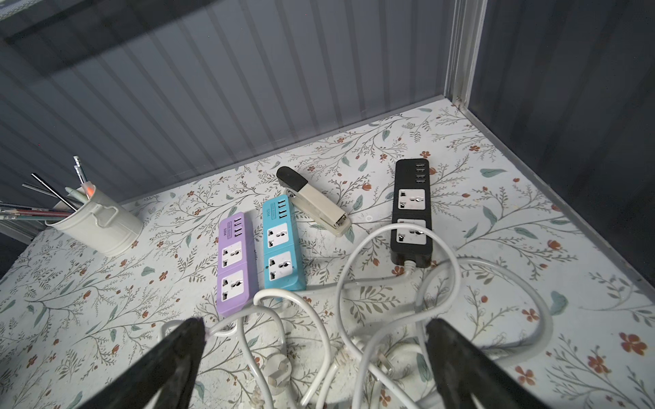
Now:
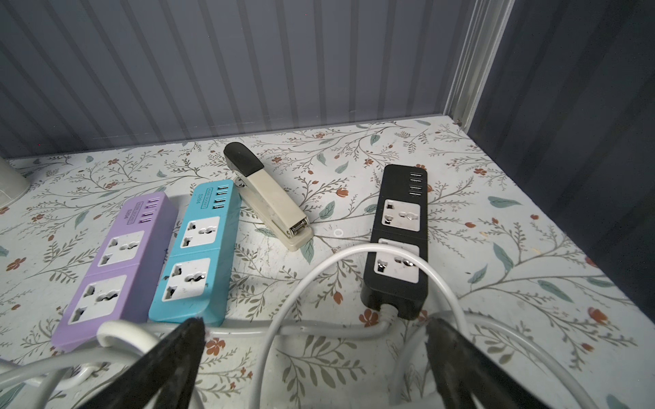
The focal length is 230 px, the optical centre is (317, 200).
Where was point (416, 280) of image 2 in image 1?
[424, 243]
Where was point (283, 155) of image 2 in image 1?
[315, 164]
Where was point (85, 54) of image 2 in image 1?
[156, 118]
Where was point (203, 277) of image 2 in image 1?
[288, 263]
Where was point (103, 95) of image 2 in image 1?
[170, 144]
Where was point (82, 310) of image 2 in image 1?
[225, 293]
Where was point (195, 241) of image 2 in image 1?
[276, 242]
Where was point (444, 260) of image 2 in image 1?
[446, 225]
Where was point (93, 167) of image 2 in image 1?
[178, 200]
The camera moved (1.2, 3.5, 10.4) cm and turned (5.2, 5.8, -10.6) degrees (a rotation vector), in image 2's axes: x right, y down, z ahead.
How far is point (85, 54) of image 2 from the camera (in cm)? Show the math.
Match in image 1: (156, 118)
Lens distortion: small, but non-square pixels can throw off triangulation
Depth ≈ 37.5 cm
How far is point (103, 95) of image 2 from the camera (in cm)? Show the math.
Match in image 1: (170, 144)
Lens distortion: small
Without the rotation = (170, 144) rotated by (-5.2, -5.8, 10.6) degrees = (151, 133)
Parallax in x = 151 - 103 = 48 px
Pixels from centre = 151 - 317 = -166 px
Depth = (focal length * move right - pixels from centre * move ahead) / parallax = (230 * 1.2 - (-166) * 10.4) / 48 = (276 - (-1726.4)) / 48 = 2002.4 / 48 = 41.7 cm
